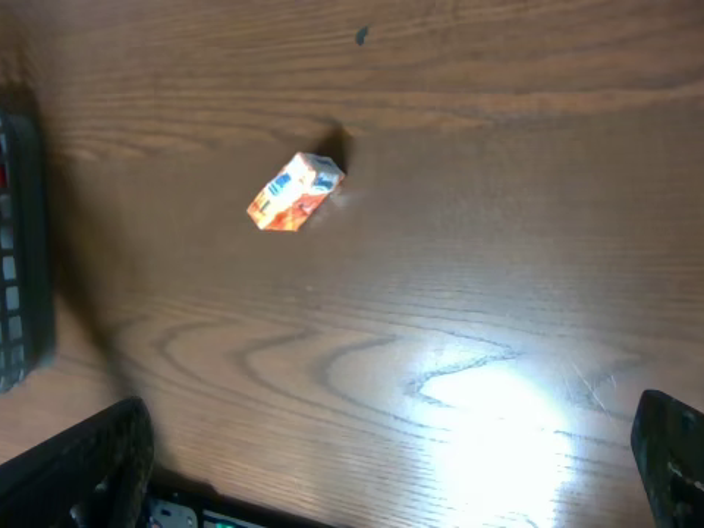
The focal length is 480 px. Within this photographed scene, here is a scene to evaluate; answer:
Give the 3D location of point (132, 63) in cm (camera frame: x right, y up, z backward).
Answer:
(-23.6, 21.7, -52.8)

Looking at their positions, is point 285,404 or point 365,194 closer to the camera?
point 365,194

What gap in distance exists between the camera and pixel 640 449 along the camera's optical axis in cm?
8.9

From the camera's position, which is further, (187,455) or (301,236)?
(187,455)

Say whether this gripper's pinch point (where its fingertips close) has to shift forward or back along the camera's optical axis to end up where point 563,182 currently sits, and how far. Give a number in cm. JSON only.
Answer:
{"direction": "forward", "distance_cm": 25.3}

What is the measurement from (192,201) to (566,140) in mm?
369

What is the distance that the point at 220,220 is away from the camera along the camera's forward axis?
499 mm

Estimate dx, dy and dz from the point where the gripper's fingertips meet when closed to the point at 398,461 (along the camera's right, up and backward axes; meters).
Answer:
(0.037, -0.148, -0.343)

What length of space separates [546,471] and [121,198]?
20.47 inches

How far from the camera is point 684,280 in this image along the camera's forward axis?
1.046ft

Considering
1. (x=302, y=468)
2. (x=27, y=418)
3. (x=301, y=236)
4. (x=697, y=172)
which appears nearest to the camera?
(x=697, y=172)

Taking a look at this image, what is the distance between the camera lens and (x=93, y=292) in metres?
0.601

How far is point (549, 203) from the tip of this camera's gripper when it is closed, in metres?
0.308

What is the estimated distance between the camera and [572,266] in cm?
35.2

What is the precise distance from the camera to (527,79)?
13.81 inches

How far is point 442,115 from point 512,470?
0.987 feet

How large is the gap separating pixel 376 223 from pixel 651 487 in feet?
1.135

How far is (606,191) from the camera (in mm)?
335

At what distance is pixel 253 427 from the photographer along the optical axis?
1.680ft

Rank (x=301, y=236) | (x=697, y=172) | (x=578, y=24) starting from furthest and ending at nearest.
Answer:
(x=301, y=236) → (x=578, y=24) → (x=697, y=172)

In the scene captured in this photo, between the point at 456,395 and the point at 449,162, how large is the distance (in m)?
0.198

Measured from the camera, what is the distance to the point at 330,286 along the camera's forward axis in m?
0.449

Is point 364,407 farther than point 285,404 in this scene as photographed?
No

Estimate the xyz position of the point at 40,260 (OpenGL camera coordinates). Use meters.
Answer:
(-0.387, 0.005, -0.617)

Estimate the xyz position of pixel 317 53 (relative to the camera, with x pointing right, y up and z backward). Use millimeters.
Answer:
(-30, 189, -428)

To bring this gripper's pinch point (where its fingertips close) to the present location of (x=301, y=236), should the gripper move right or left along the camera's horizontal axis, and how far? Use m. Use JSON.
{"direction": "left", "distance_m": 0.054}

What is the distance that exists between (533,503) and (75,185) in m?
0.601
